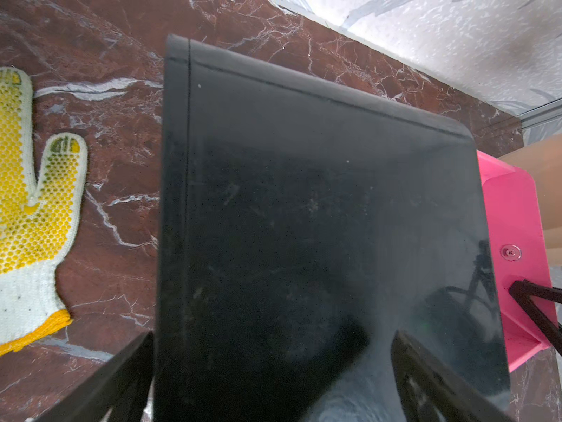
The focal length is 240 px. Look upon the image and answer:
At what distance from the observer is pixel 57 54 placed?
0.219 m

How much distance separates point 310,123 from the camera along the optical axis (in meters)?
0.114

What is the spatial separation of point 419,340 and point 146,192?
24.9cm

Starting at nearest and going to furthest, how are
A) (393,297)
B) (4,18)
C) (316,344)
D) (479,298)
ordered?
(316,344) < (393,297) < (479,298) < (4,18)

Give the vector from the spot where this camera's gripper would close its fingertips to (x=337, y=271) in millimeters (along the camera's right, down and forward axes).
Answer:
(27, -26, 8)

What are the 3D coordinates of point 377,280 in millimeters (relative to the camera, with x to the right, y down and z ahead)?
(45, 30, 113)

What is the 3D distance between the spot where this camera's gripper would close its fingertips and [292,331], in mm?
12

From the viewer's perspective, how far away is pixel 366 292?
108mm

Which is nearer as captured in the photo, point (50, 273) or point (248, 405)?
point (248, 405)

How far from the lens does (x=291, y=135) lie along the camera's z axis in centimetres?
10.8

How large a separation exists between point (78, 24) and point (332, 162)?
0.984 feet

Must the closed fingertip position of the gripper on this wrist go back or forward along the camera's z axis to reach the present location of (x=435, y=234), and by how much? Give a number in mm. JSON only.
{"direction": "forward", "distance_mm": 43}

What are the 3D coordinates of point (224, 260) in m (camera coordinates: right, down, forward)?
(-0.020, 0.016, 0.082)

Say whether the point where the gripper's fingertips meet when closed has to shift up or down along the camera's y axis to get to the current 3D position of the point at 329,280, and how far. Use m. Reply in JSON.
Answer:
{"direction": "up", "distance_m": 0.023}

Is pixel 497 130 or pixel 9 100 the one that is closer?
pixel 9 100

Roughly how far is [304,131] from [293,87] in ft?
0.071

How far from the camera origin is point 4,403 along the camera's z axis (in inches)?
6.90

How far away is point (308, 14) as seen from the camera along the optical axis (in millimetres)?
385

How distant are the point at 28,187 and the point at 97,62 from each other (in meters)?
0.132

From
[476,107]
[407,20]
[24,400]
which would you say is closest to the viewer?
[24,400]

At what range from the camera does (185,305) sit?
2.94 inches

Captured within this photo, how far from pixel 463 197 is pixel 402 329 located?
96mm

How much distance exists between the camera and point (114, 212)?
0.729 ft

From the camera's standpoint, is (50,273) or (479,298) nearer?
(479,298)

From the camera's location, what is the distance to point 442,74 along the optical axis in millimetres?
529

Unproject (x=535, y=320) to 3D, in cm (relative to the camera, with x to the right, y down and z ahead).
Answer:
(24.7, 10.0, 24.0)

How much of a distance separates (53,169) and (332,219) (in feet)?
0.808
